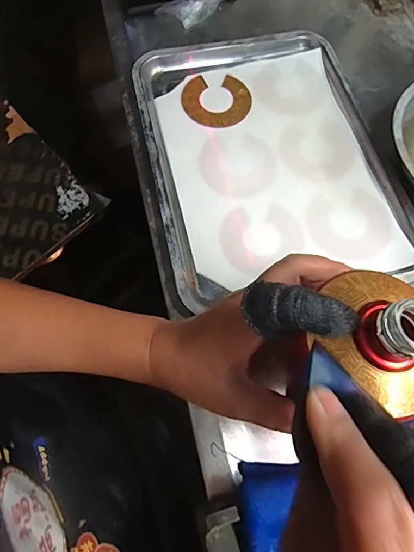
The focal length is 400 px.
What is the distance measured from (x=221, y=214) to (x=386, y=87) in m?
0.293

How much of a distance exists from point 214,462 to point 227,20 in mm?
545

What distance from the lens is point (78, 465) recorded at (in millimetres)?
332

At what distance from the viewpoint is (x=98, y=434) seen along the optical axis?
356 mm

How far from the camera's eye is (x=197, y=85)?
0.482 metres

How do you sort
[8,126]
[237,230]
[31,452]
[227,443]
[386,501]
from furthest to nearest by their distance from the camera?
[8,126]
[237,230]
[227,443]
[31,452]
[386,501]

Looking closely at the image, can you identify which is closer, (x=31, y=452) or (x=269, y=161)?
(x=31, y=452)

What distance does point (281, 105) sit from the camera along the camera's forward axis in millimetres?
477

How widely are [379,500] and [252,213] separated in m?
0.324

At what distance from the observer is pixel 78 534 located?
29.9cm

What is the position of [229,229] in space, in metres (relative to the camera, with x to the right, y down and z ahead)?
(0.023, -0.050, 0.423)

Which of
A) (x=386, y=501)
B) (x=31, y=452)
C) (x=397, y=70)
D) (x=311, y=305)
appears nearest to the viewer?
(x=386, y=501)

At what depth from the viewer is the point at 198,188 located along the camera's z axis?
43.1 cm

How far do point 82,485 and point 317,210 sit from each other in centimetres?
33.5

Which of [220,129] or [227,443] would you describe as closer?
[227,443]

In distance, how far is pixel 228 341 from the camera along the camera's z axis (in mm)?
265

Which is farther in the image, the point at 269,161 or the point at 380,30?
the point at 380,30

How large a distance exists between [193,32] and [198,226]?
0.971 ft

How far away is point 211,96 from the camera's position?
1.569 feet

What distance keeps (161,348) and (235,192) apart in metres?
0.213

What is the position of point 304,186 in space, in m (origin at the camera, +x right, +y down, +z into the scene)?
(0.107, -0.099, 0.440)

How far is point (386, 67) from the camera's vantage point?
528 mm

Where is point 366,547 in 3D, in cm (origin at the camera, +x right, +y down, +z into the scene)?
(4.7, 8.1, 13.3)
